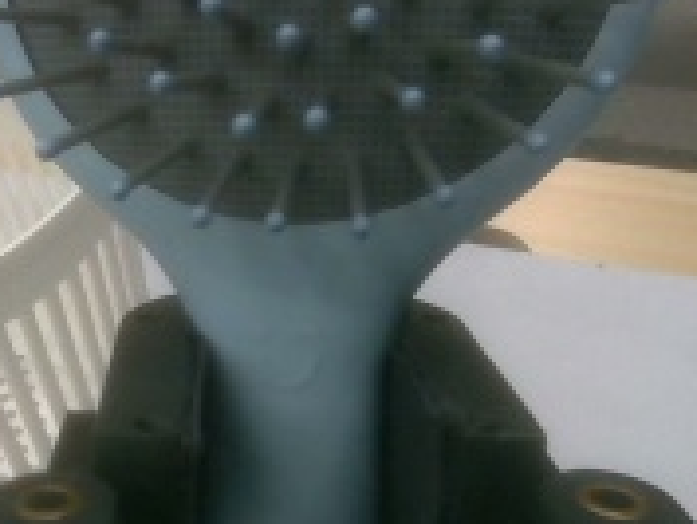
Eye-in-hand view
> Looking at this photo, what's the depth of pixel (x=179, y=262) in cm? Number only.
8.8
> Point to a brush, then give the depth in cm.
(x=301, y=191), 8.7 cm
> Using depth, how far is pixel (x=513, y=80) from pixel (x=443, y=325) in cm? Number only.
2.8
